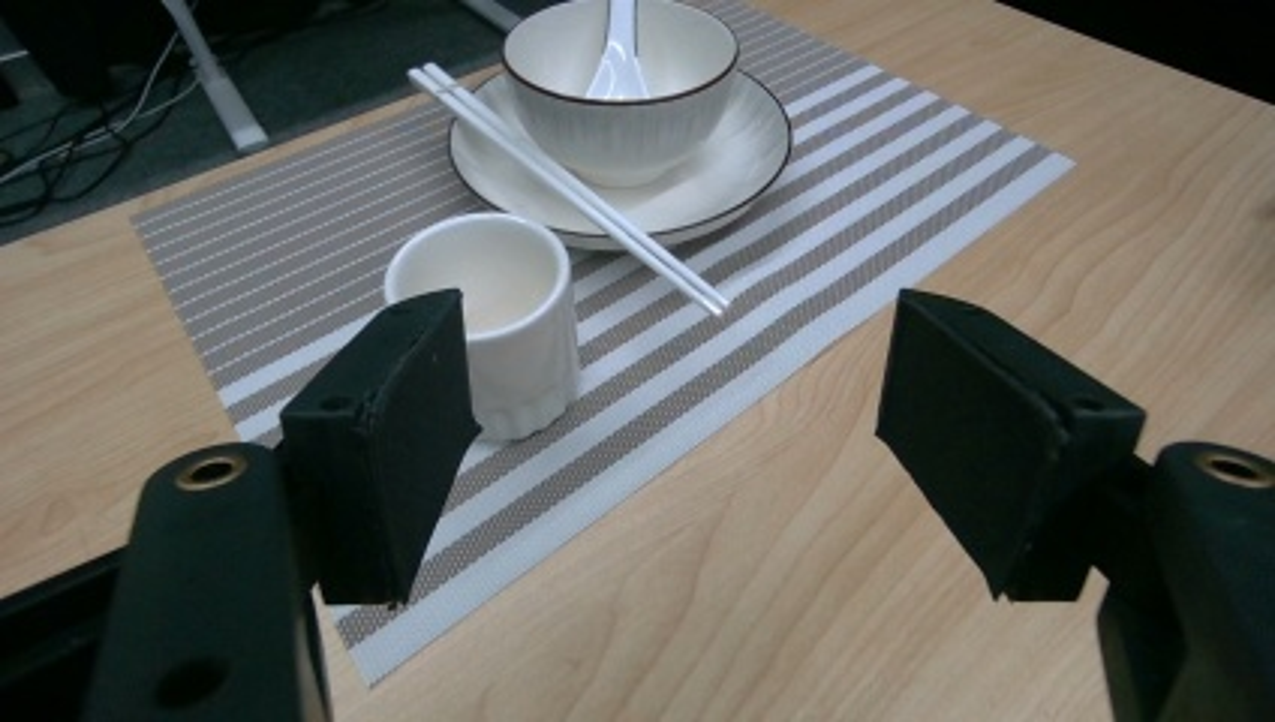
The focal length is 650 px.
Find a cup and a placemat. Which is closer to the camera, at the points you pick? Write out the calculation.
Cup: pixel (488, 254), depth ~ 25.6 cm
Placemat: pixel (909, 172), depth ~ 37.6 cm
Comparison: 25.6 < 37.6
Answer: cup
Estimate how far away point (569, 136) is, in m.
0.302
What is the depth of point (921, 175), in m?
0.375
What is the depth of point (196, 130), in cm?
160.3
